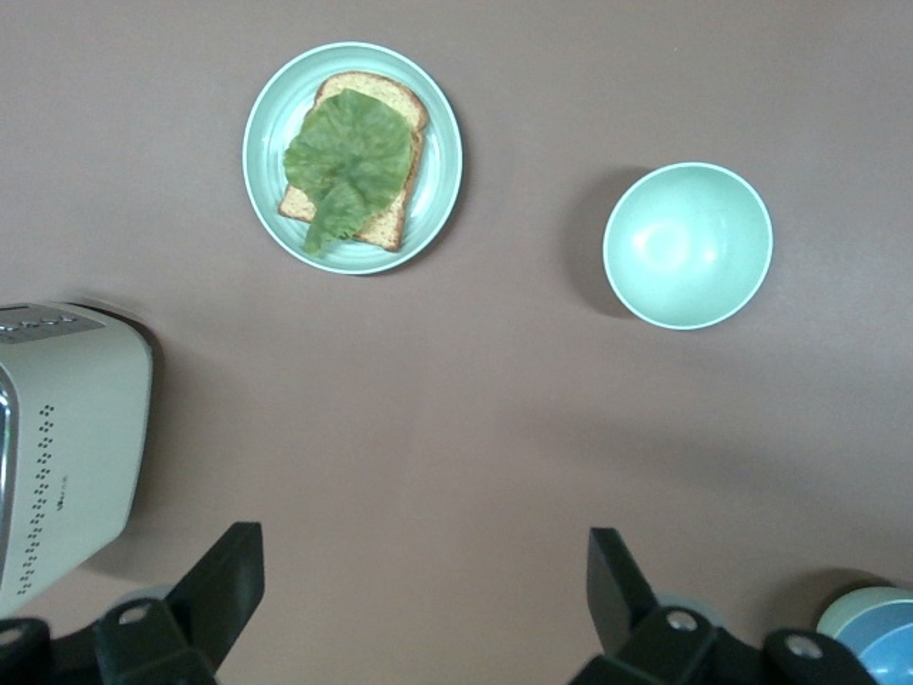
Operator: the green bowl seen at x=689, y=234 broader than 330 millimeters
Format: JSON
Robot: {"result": false}
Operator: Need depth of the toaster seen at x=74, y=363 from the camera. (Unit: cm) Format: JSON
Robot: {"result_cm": 45.1}
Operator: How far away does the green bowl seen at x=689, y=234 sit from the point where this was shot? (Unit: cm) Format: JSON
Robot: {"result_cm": 48.9}
